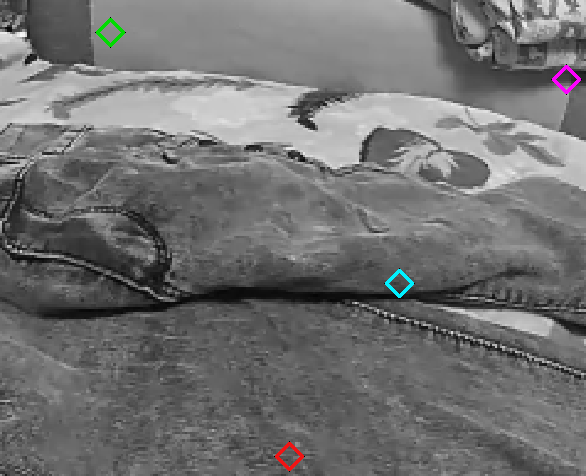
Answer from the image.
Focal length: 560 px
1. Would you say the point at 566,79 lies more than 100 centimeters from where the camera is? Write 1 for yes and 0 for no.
0
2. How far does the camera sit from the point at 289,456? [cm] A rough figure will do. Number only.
20
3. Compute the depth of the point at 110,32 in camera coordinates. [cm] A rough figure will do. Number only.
62
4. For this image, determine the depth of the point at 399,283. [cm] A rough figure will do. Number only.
28
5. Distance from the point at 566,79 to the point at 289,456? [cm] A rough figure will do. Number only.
68
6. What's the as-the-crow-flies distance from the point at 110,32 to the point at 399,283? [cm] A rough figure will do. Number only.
51
